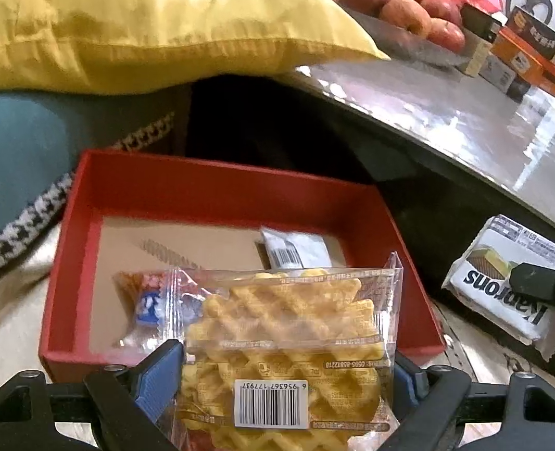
(1) How far away does pixel [276, 197] sit from the point where this was shot? (Unit: centimetres) Digits only.
Solution: 38.0
(2) Which is nearer to the camera, would you say: pixel [494, 55] or pixel [224, 431]?
Solution: pixel [224, 431]
(3) Depth-wise, pixel [32, 110] or pixel [501, 124]: which comes first?
Solution: pixel [32, 110]
(4) Distance, pixel [494, 55] to pixel [501, 124]? (Unit: centimetres) Digits only.
Solution: 27.7
(5) Give me the range from the camera to pixel [470, 330]. (Unit: centimetres) Digits only.
Solution: 40.2
(6) Depth to pixel [14, 356], please. (Unit: centimetres) Digits only.
Solution: 23.4
